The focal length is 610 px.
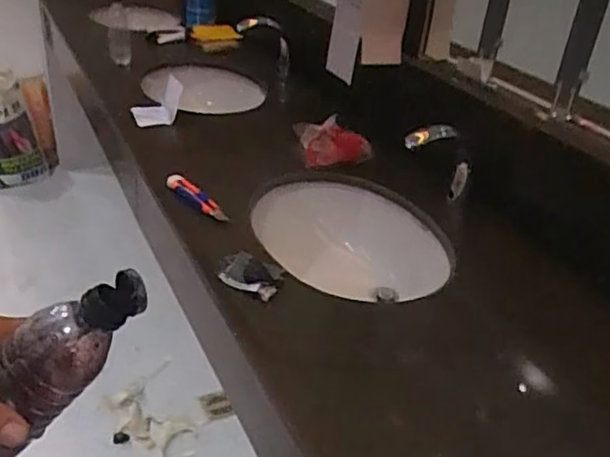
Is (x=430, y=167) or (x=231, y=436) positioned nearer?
(x=430, y=167)

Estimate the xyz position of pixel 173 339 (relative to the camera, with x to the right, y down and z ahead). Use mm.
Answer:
(-428, 361, 2002)

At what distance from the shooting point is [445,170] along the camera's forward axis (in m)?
1.205

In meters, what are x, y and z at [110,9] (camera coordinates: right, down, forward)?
(-0.621, -0.699, 1.966)

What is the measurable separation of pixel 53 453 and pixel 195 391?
0.439 m

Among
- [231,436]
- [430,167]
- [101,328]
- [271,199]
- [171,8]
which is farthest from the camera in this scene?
[171,8]

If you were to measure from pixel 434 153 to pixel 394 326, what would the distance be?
16.70 inches

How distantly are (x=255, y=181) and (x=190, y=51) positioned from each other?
0.864 m

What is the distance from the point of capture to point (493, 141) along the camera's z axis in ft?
3.753

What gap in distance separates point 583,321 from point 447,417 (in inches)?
11.35

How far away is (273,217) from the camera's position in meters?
1.371

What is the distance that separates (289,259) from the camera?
1377 mm

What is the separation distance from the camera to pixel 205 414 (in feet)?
6.038

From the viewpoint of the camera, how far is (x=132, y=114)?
4.967 feet

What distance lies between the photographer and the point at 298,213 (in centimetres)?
135.0

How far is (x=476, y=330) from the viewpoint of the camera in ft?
2.962

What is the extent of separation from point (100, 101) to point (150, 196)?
20.76 inches

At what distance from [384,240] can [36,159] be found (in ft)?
6.498

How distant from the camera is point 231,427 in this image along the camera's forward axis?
172.6 centimetres

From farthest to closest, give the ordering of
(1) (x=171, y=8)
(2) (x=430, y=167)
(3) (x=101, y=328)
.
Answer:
(1) (x=171, y=8), (2) (x=430, y=167), (3) (x=101, y=328)

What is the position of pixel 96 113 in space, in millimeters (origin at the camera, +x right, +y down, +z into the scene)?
(-560, -309, 1653)

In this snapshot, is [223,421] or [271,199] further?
[223,421]
